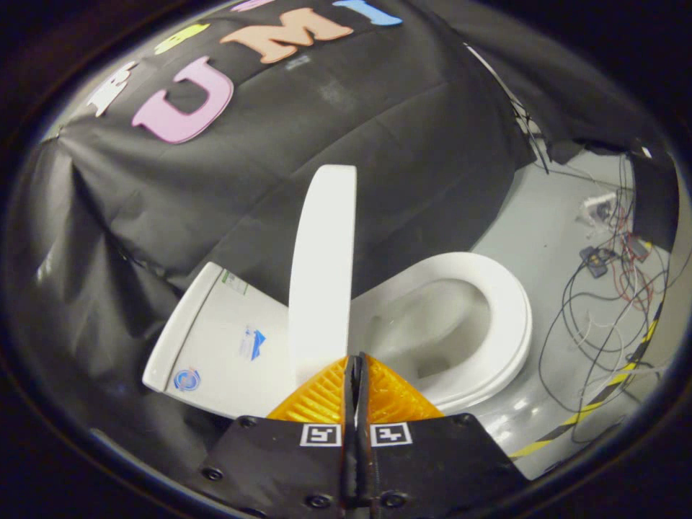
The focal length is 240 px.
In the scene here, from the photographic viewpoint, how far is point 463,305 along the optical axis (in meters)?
0.397

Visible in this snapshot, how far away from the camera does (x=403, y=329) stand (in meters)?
0.474

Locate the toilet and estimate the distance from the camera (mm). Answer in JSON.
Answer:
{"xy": [469, 316], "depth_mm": 384}

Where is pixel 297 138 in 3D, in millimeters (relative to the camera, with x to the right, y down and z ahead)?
(-134, -370, 545)

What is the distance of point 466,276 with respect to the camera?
14.06 inches

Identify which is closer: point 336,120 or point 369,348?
point 369,348

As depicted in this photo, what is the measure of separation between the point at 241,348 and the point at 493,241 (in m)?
0.942

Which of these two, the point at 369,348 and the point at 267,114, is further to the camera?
the point at 267,114

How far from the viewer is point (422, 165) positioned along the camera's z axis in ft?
2.119

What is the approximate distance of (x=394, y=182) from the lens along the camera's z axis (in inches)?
25.93

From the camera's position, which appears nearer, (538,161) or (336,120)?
(336,120)

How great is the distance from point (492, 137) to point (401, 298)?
30.48 inches

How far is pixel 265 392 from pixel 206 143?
2.308 feet

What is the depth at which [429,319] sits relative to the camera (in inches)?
17.91

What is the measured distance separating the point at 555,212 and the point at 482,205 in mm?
340

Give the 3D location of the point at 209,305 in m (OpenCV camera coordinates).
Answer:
(-0.268, 0.099, 0.399)

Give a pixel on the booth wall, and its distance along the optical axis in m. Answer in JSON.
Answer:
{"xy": [360, 144], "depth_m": 0.585}

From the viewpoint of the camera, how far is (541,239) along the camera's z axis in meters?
0.644

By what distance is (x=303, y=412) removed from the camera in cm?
8.0
